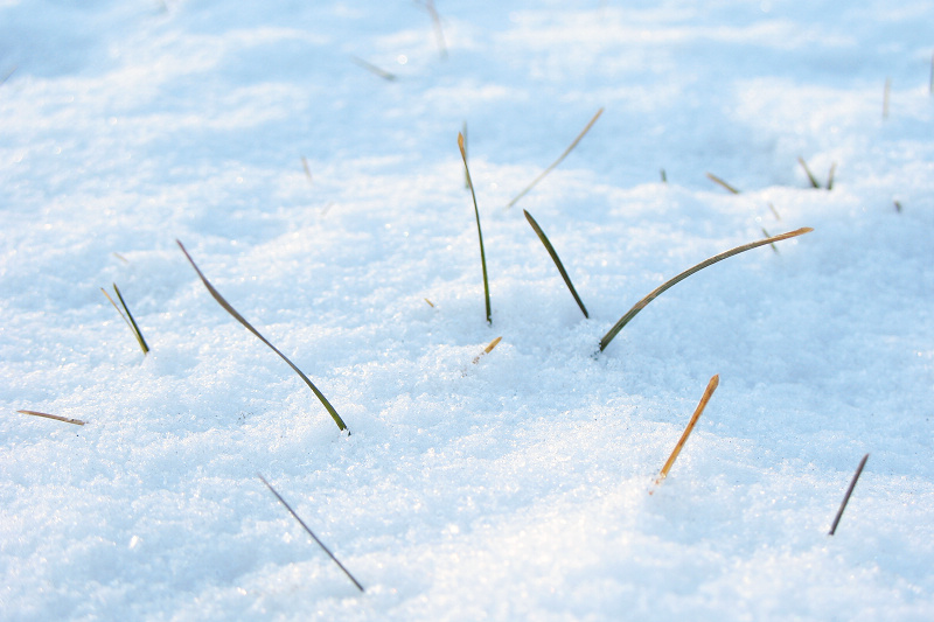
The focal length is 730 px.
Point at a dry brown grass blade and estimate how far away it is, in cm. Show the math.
Location: (689, 427)
Edges: (657, 484), (718, 375)
Size in the image = √((718 - 657)² + (484 - 375)²) = 125 px
True size ≈ 3.2 cm
Distance from the camera = focal length · true size / size in the image = 730 · 3.2 / 125 = 18.7 cm
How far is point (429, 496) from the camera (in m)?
0.19
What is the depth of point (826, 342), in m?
0.24
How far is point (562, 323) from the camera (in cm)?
24.5
